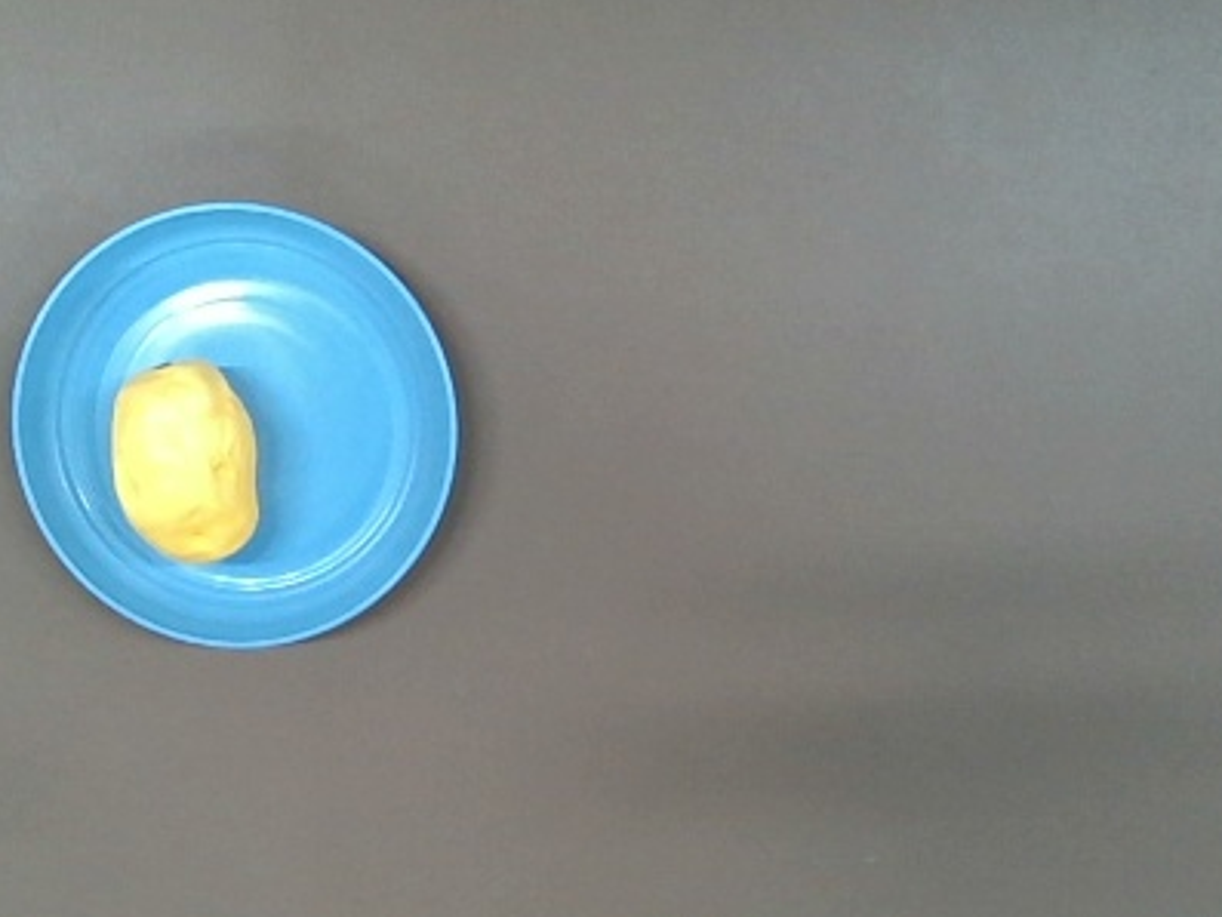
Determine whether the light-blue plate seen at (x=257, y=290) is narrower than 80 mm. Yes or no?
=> No
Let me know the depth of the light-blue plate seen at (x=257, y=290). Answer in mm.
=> 537 mm or so.
